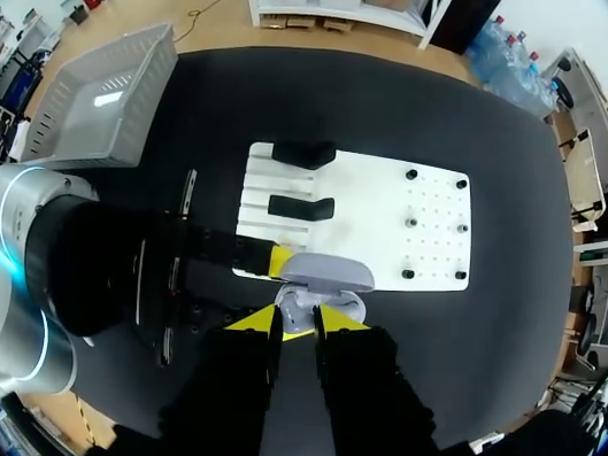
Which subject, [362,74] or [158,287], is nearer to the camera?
[158,287]

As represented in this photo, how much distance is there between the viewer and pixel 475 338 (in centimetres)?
25.8

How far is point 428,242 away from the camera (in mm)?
267

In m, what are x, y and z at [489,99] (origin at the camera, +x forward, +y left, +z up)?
(0.305, -0.344, 0.236)

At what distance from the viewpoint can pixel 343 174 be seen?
0.274 meters

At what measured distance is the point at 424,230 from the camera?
269 mm

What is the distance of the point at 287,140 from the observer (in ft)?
0.931

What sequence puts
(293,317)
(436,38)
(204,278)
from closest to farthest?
(293,317), (204,278), (436,38)

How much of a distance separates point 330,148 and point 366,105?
0.383ft

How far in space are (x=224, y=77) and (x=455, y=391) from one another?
583 millimetres

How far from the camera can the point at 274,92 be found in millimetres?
293

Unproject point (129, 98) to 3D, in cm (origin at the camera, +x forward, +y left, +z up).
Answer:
(20.9, 21.6, 15.7)

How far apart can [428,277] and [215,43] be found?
1.706m

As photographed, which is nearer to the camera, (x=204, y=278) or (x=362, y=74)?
(x=204, y=278)

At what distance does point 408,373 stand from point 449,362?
66mm

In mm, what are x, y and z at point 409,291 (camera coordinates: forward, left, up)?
(264, -125, -76)

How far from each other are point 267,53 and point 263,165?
0.666 ft

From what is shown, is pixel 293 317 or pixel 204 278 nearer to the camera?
pixel 293 317

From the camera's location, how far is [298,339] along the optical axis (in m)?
0.257

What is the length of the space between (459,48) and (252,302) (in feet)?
6.580

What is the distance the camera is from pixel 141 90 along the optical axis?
0.232 m

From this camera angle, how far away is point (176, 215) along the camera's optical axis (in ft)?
0.428

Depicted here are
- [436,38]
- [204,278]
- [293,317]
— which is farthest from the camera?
[436,38]
